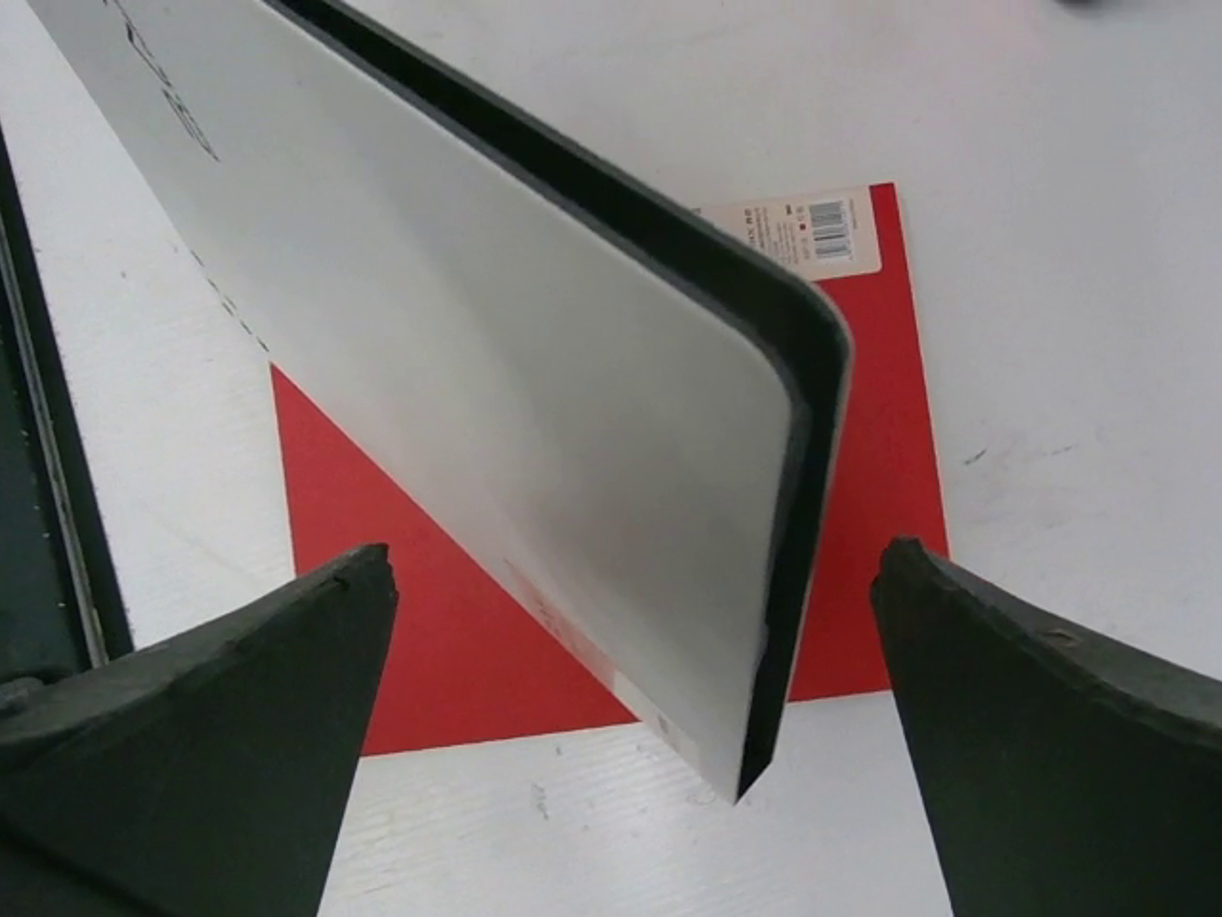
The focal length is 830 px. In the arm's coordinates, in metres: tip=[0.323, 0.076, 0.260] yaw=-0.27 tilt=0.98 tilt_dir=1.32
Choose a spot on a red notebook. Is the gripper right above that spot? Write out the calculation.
Red notebook: pixel (869, 478)
Spot straight below the gripper: (650, 553)
Offset right in the image ≈ 0.102 m
Offset up in the image ≈ 0.034 m
Image right, in the arm's axes = (cos(yaw), sin(yaw)) = (cos(-0.27), sin(-0.27)) = (0.964, -0.267)
Image up, in the arm's axes = (-sin(yaw), cos(yaw)) = (0.267, 0.964)
Move = offset right × image right + offset up × image up = 0.102 × (0.964, -0.267) + 0.034 × (0.267, 0.964) = (0.107, 0.006) m
New position = tip + move = (0.323, 0.076) + (0.107, 0.006) = (0.430, 0.082) m
Distance to move = √(0.107² + 0.006²) = 0.107 m
Lined up (within 0.02 m)? 0.107 ≥ 0.02, so no
